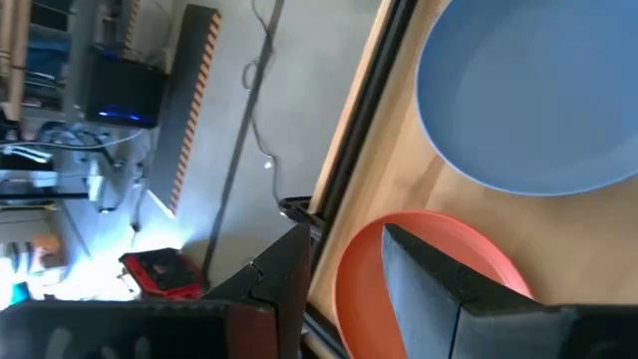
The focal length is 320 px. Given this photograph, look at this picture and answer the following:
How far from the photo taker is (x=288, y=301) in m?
0.065

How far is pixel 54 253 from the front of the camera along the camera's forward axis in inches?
170.83

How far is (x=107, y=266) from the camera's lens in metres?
3.348

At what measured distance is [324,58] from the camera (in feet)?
4.993

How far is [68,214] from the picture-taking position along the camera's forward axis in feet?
13.894

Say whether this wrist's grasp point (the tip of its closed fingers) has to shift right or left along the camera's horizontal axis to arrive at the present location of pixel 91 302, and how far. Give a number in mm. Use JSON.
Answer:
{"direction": "left", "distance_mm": 36}

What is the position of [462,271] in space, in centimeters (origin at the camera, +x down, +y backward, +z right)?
(2.0, -7.1, 3.1)

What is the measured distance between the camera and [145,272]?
77.84 inches

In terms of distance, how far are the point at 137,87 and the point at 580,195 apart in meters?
2.767

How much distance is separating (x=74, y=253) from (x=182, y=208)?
2842 millimetres

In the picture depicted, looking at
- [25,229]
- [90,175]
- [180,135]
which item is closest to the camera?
[180,135]

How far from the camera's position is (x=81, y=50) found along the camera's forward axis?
2183 mm

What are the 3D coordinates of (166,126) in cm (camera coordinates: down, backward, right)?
(-43.9, -251.4, -120.5)

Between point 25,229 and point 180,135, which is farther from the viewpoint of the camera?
point 25,229

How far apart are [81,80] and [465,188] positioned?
2.670 metres

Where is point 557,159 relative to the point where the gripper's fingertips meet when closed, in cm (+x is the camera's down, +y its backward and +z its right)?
(-3.7, -14.1, 17.6)

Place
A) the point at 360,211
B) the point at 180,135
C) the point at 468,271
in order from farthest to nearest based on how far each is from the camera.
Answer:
1. the point at 180,135
2. the point at 360,211
3. the point at 468,271

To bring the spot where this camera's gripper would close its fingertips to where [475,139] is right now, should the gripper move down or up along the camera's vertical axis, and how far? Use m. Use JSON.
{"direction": "up", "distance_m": 0.058}

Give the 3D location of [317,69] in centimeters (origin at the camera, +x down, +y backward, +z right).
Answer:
(-54.3, -154.9, -1.7)

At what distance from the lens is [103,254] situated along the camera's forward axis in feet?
11.193

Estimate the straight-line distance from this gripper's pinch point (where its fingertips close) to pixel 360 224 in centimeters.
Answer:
27.7

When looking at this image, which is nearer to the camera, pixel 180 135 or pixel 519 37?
pixel 519 37

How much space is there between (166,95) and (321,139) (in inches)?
64.20

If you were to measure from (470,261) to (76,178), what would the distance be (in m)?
4.268

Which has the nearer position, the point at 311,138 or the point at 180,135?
the point at 311,138

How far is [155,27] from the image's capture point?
2648mm

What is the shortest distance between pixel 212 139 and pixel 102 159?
5.741ft
